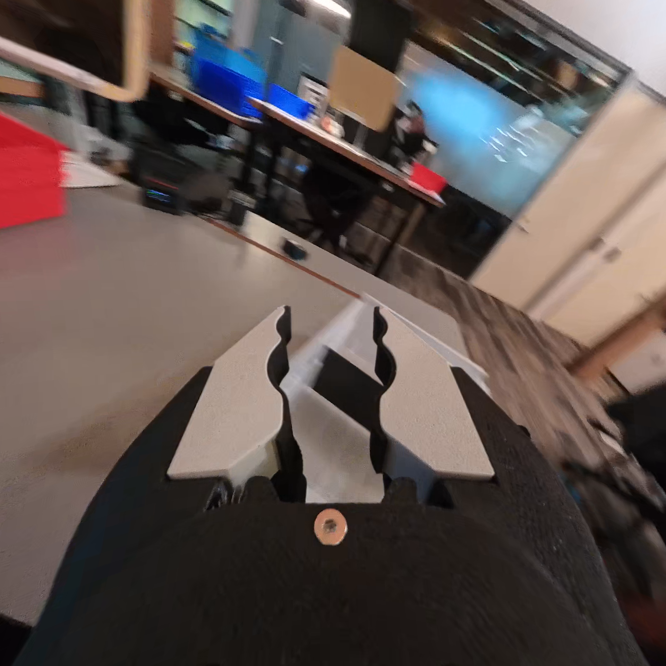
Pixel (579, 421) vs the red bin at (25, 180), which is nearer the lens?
the red bin at (25, 180)
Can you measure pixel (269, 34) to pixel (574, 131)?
~3.47 m
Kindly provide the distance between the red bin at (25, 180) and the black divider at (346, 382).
~0.48 m
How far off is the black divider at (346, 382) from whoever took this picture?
~0.35 m
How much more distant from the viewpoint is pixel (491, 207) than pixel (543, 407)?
~1.35 m
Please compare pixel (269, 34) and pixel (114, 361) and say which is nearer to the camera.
pixel (114, 361)
